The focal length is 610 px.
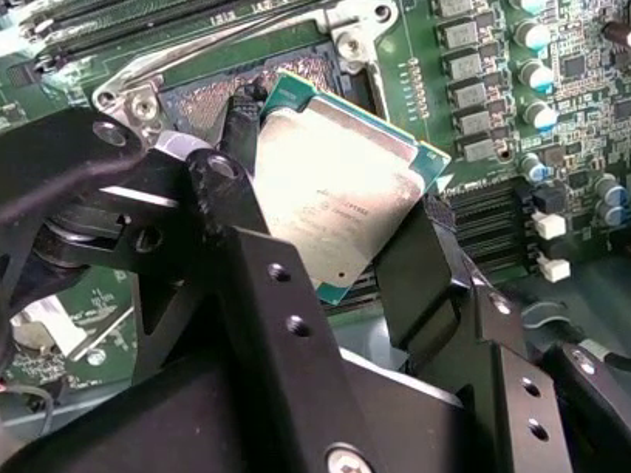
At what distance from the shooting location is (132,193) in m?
0.108

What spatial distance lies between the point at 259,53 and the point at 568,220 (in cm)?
13.4

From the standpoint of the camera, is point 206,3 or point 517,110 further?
point 517,110

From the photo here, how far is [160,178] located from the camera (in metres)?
0.115

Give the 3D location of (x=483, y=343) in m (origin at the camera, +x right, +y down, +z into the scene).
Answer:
(0.028, 0.018, 0.104)

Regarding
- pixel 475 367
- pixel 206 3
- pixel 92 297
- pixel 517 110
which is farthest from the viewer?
pixel 92 297

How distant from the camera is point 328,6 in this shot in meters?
0.187

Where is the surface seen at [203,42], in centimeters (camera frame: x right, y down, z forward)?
(-3.6, -6.1, 19.0)

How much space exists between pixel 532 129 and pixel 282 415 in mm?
179

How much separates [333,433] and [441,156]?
93 millimetres

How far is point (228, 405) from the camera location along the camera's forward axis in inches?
2.90

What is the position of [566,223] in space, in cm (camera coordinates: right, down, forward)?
(9.7, -0.5, 24.0)

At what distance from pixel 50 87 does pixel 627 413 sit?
7.24 inches

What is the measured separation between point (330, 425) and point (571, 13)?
0.177 meters

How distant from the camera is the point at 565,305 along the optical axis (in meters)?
0.237

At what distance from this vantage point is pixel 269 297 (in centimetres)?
8.4

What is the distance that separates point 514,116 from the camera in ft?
0.702

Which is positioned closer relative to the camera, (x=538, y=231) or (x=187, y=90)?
(x=187, y=90)

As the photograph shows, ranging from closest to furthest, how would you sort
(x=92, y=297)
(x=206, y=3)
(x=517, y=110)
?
(x=206, y=3) < (x=517, y=110) < (x=92, y=297)

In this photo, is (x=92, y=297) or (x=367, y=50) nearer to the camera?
(x=367, y=50)

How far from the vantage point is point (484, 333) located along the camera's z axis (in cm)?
10.7

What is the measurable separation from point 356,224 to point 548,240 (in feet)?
0.345

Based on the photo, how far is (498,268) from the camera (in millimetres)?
245
